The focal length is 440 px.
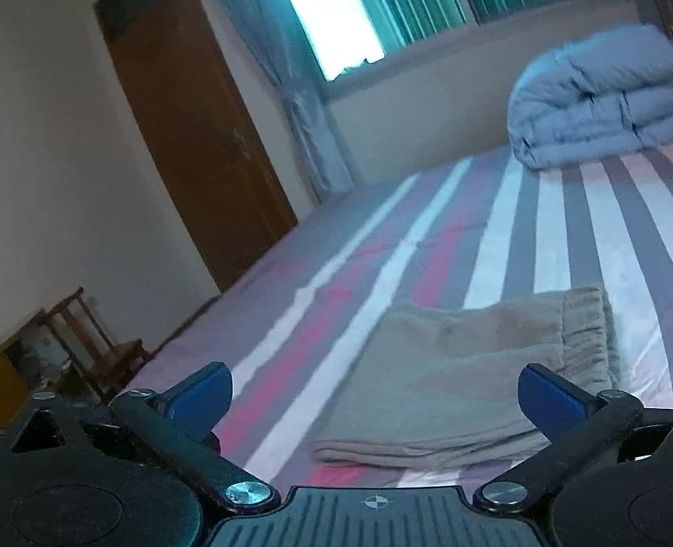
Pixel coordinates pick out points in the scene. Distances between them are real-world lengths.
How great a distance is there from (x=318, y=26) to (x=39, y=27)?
1.77m

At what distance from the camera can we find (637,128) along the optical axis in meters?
0.75

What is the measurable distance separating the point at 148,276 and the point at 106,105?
3.585 feet

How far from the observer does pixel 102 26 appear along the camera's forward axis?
2085 mm

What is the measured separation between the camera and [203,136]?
7.034 ft

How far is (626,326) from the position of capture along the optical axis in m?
0.36

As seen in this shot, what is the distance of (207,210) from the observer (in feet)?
7.75

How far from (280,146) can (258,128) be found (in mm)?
149

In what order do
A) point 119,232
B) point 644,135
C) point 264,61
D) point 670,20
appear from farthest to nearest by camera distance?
point 119,232 → point 264,61 → point 670,20 → point 644,135

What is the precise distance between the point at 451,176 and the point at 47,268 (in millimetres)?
1991

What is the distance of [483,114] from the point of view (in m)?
1.58

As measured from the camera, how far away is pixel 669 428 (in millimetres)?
64

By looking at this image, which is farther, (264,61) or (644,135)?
(264,61)

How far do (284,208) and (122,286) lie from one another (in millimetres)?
1048

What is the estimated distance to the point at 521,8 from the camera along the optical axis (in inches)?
55.24

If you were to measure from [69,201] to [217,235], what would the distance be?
895 millimetres

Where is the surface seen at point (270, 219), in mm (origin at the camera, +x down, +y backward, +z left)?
(-274, -2208, 342)

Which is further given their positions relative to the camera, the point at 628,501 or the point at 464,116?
the point at 464,116

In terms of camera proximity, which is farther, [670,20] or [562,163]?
[670,20]

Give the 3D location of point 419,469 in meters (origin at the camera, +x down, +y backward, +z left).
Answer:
(0.161, -0.328, -0.065)

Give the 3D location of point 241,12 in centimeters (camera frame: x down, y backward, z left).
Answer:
(-116.9, -168.9, 45.9)

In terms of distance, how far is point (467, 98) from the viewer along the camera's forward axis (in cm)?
158.7

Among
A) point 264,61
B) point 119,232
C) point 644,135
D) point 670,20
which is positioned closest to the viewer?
point 644,135
